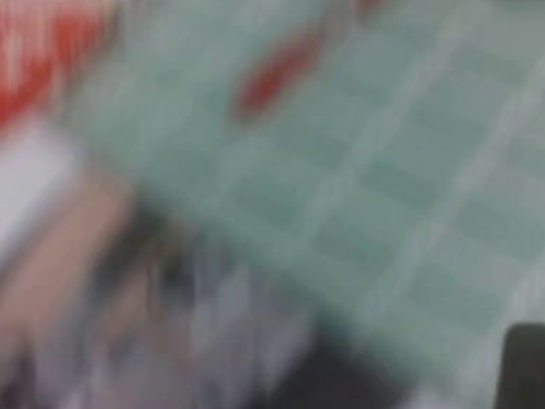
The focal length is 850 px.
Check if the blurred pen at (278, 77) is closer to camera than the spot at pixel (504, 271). no
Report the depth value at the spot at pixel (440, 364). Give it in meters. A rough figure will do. 0.35m
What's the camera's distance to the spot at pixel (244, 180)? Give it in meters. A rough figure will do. 0.40m
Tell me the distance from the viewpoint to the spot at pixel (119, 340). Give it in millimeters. 355mm
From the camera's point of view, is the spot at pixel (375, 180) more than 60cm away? no
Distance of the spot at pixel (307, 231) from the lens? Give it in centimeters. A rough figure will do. 38cm
